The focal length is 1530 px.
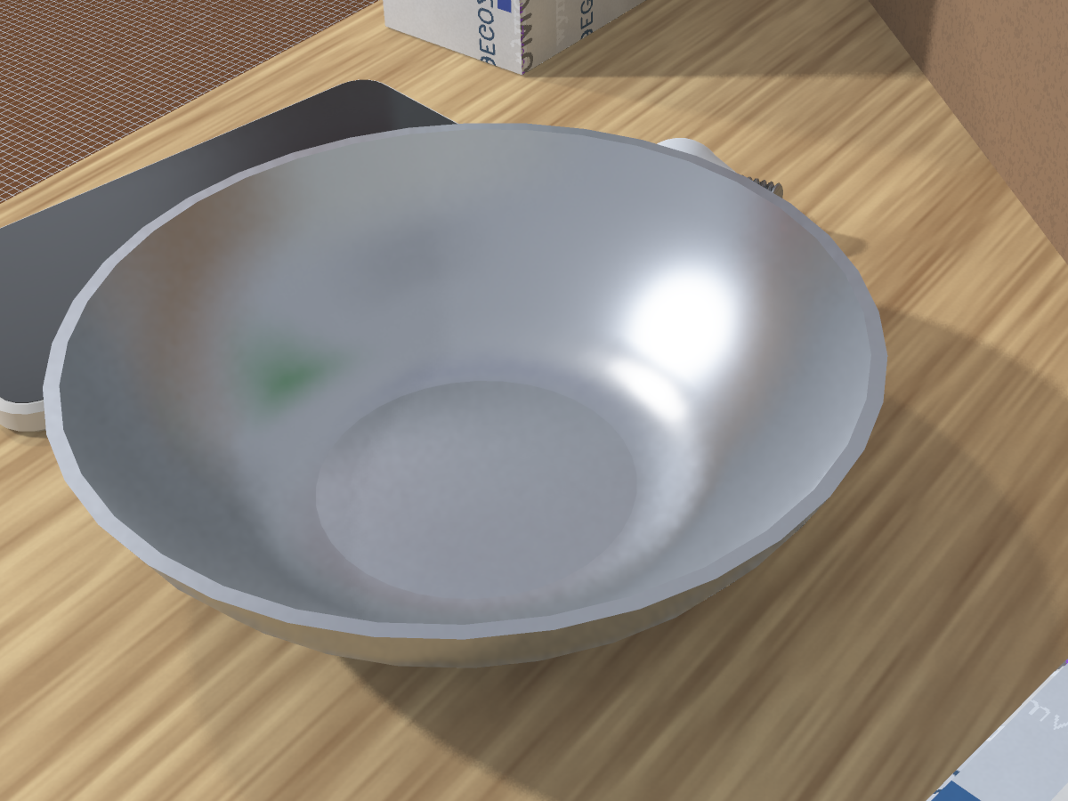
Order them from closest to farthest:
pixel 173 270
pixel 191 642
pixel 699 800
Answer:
pixel 699 800 < pixel 191 642 < pixel 173 270

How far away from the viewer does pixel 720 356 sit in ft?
1.085

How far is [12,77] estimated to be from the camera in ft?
6.706

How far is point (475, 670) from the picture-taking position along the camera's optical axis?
0.938ft

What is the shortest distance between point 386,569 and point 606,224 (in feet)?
0.330

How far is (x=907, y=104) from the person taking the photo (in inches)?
17.64

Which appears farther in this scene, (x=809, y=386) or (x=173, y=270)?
(x=173, y=270)

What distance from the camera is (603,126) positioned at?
44.2 cm

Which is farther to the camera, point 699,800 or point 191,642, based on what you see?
point 191,642

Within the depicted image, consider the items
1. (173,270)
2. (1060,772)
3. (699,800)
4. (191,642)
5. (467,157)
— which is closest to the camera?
(1060,772)

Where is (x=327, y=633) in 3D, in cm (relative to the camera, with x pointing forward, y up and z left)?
(23.7, -3.6, 3.2)

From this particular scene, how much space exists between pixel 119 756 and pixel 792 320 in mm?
157

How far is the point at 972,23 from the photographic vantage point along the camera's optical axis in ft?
1.388

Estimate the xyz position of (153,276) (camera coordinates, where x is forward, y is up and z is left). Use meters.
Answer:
(0.323, 0.026, 0.080)

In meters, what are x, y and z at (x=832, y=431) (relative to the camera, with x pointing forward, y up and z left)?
(0.285, -0.006, -0.056)

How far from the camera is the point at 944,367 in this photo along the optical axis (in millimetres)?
352

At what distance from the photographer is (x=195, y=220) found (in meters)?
0.332

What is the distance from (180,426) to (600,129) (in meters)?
0.178

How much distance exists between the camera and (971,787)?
231 mm

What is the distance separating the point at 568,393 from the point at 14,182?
1640 mm

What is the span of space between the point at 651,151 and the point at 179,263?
10.8cm

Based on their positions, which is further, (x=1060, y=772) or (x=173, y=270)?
(x=173, y=270)

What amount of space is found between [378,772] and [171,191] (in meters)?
0.195
